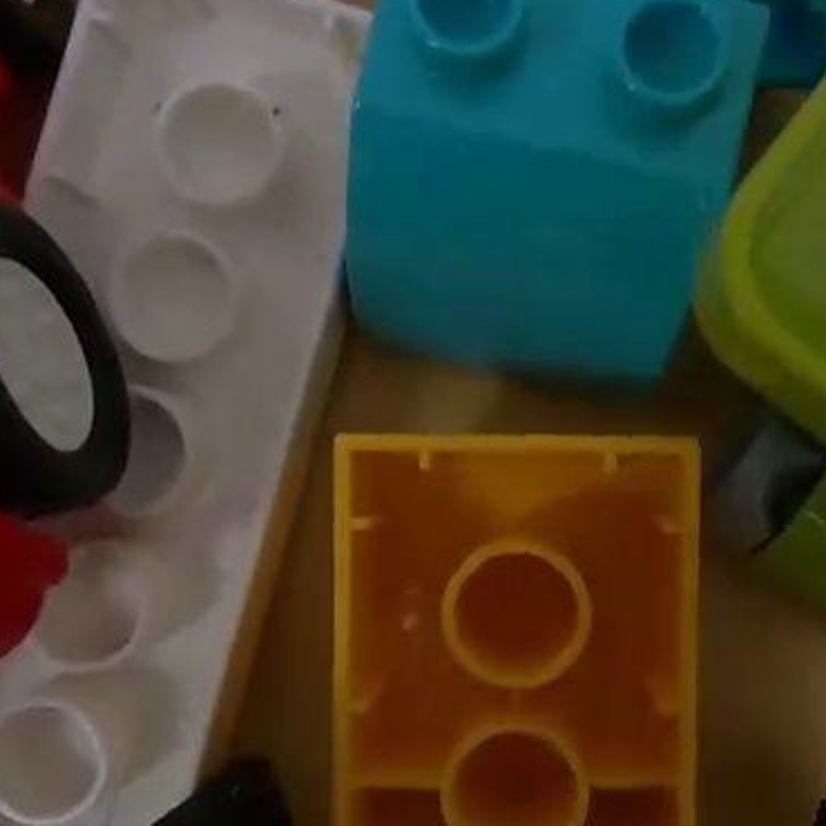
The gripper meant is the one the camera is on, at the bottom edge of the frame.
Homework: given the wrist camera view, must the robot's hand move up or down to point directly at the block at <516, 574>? up
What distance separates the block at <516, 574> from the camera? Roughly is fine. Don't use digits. three inches
